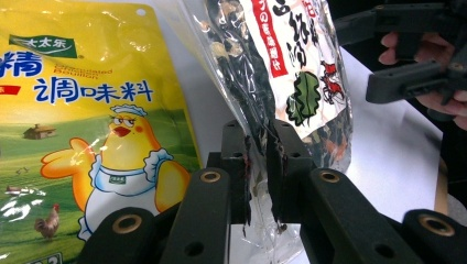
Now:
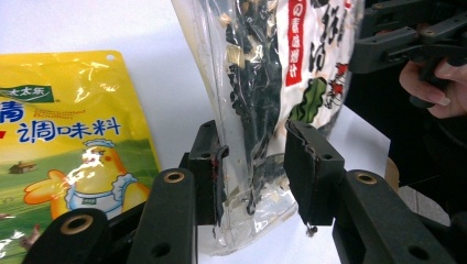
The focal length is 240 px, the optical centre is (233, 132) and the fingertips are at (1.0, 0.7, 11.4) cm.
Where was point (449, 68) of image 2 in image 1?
out of view
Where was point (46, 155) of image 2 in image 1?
[68, 119]
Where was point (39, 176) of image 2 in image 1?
[58, 144]
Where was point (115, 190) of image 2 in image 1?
[147, 168]
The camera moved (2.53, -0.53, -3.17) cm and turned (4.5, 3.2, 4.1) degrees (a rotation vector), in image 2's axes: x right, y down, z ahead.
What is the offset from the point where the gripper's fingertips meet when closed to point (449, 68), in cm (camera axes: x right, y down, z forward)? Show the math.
Same point in image 1: out of view, so can't triangulate
Depth by eye ~ 19.0 cm
Right of the camera ~ 17.3 cm
Down from the camera ~ -5.1 cm
From the fingertips = (right, down, depth) - fingertips = (17.3, -5.1, 19.0) - (1.0, 0.7, 11.4) = (16.3, -5.8, 7.6) cm
Between the fingers? no
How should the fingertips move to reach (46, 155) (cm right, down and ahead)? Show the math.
Same point in image 1: (68, 119)
Lens distortion: small
Corrected for the turn = (68, 119) rotated by (-4.5, -3.2, -4.1) degrees = (47, 151)
Parallax in y = 151 - 155 = -4 px, too small to triangulate
Depth by eye ~ 14.4 cm
Right of the camera = (x - centre x) * depth / focal length = (46 - 233) * 14.4 / 240 = -11.2 cm
Down from the camera = (y - centre y) * depth / focal length = (155 - 132) * 14.4 / 240 = 1.4 cm
From the fingertips = (right, down, depth) - fingertips = (-11.2, 1.4, 14.4) - (1.0, 0.7, 11.4) = (-12.2, 0.7, 3.0) cm
Between the fingers? no
